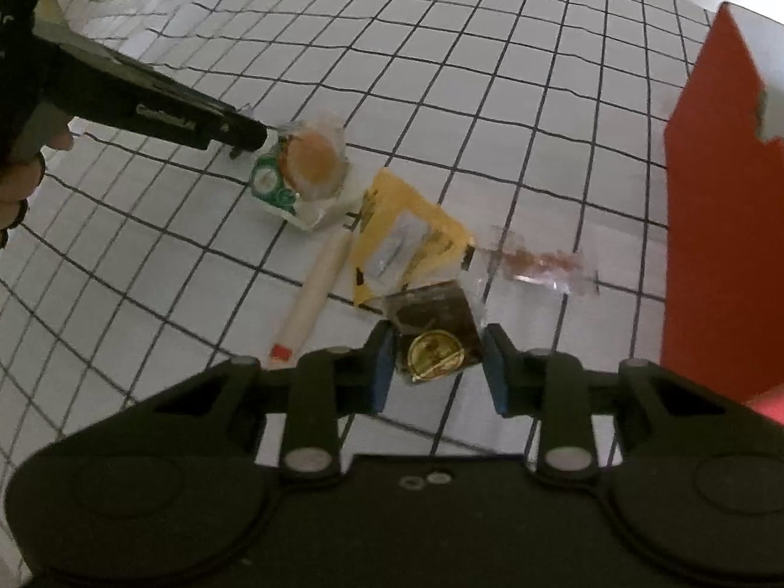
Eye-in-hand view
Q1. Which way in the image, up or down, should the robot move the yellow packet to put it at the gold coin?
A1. down

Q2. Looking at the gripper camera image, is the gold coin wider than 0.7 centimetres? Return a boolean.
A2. True

